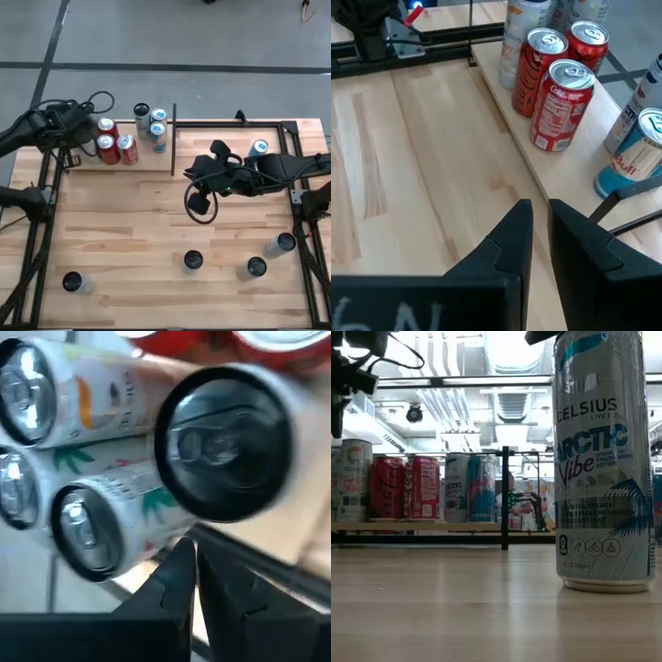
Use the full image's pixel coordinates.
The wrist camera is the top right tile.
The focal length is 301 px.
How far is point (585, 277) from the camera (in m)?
0.067
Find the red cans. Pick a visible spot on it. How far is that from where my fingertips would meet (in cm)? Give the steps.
Where the fingertips would meet: at (545, 214), depth: about 10.9 cm
Red cans: at (560, 104), depth: about 35.9 cm
Forward = object depth - fingertip depth = 35.9 - 10.9 = 25.0 cm
Right of the fingertips: about 4.2 cm
Down from the fingertips: about -8.9 cm
Total distance = sqrt(forward^2 + right^2 + down^2) = sqrt(25.0^2 + 4.2^2 + (-8.9)^2) = 26.9 cm
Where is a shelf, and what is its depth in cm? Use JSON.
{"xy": [574, 175], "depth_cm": 42.7}
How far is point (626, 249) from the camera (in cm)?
6.8
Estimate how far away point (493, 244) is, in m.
0.071
